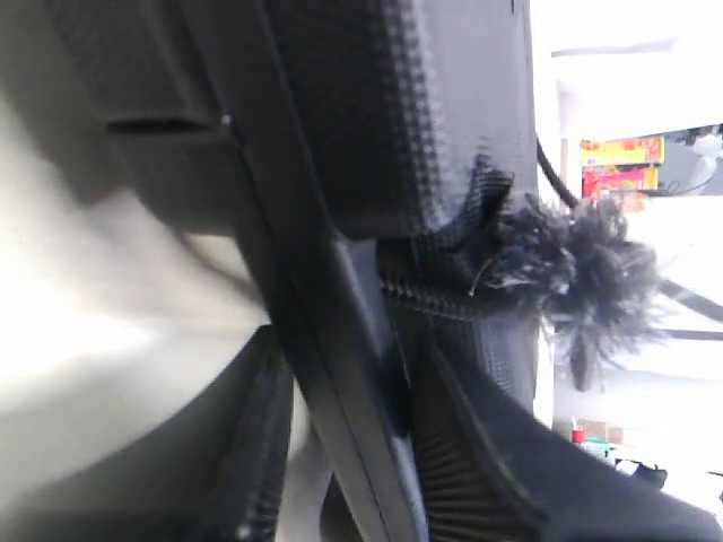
<question>Does the camera see the spot at pixel (697, 122) at a greater distance than the spot at pixel (116, 464)? True or false?</question>
<answer>True.</answer>
<question>What is the depth value of the spot at pixel (438, 382)?</question>
<answer>0.093 m.</answer>
<question>Work out how much farther the spot at pixel (609, 88) lies from the camera than the spot at pixel (43, 69) does.</question>
<answer>0.802 m.</answer>
<question>Let me check the distance from the spot at pixel (116, 464) to the spot at pixel (609, 88).</question>
<answer>0.958 m.</answer>
<question>What depth would a depth sensor at the camera report for the spot at pixel (92, 241)?</question>
<answer>0.114 m.</answer>
<question>So how far away from us is the spot at pixel (97, 148) in this picture?</question>
<answer>0.116 m.</answer>
